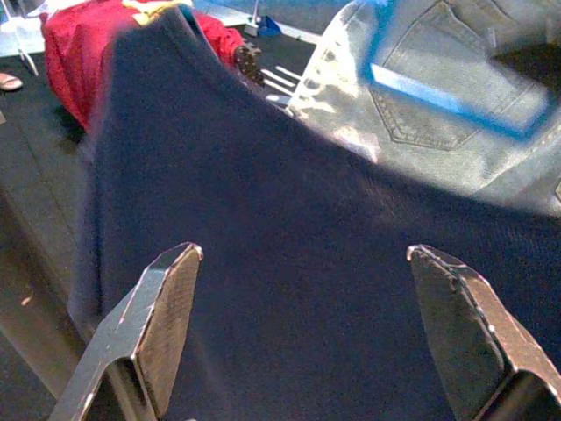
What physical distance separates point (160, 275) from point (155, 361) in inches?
0.75

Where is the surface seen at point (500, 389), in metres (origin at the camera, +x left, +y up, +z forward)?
(-0.041, -0.035, 0.067)

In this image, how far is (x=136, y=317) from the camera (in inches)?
2.89

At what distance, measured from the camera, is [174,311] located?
0.09 m

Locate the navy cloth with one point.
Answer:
(289, 264)

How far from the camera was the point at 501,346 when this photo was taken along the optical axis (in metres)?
0.07

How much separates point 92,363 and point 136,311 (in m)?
0.01

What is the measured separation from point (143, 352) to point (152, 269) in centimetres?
2.4

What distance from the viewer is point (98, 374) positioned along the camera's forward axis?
0.209ft

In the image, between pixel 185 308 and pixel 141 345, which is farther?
pixel 185 308

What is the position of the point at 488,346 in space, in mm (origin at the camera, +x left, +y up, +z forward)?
(-40, -28, 70)

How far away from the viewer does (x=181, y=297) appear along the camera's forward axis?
0.09 metres

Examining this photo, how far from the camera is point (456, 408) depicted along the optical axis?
0.262ft

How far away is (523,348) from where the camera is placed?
67 millimetres

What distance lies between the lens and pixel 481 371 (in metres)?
0.07

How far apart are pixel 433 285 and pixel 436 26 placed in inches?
11.30
